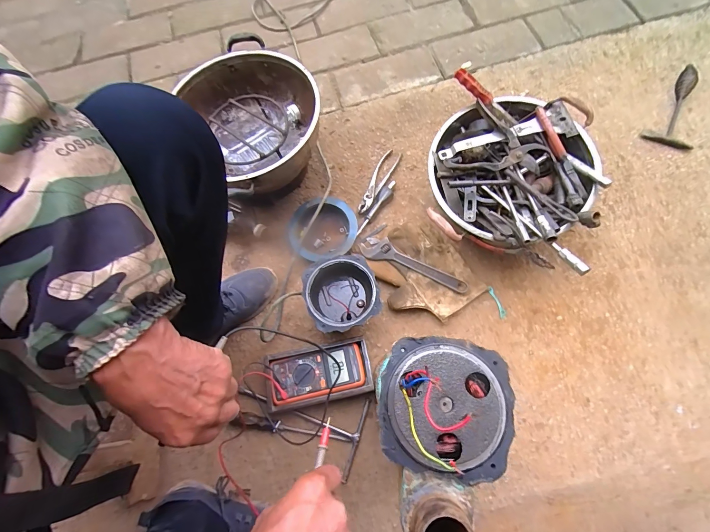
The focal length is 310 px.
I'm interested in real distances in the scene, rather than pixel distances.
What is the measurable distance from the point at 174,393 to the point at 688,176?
111.7 cm

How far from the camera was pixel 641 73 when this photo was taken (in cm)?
84.0

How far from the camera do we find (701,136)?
77.4cm

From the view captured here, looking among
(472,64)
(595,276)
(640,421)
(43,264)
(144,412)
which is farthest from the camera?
(472,64)

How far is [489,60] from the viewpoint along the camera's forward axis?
893mm

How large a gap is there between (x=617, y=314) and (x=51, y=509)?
92.8 cm

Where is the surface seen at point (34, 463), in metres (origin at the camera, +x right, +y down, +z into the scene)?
(-0.288, 0.177, 0.283)

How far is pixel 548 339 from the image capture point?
651mm

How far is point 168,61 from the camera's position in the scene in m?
0.972

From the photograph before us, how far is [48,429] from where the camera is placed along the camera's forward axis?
31.8 cm

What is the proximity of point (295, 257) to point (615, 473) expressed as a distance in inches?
29.82

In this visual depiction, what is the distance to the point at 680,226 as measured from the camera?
0.716m

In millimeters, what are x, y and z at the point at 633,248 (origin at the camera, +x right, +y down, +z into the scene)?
(632, -39, 706)

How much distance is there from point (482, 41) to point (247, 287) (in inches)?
37.41

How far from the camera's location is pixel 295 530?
0.234 m

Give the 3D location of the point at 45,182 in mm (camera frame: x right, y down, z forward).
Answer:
(-215, -58, 221)

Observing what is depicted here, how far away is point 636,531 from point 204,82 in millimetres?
1293

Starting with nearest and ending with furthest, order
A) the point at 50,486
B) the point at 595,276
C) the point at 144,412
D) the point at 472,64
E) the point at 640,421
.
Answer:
the point at 144,412 < the point at 50,486 < the point at 640,421 < the point at 595,276 < the point at 472,64

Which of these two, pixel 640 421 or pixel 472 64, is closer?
pixel 640 421

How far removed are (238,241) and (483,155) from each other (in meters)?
0.581

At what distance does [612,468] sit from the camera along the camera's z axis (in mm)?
575

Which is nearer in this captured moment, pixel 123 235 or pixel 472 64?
pixel 123 235

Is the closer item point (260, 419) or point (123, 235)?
point (123, 235)
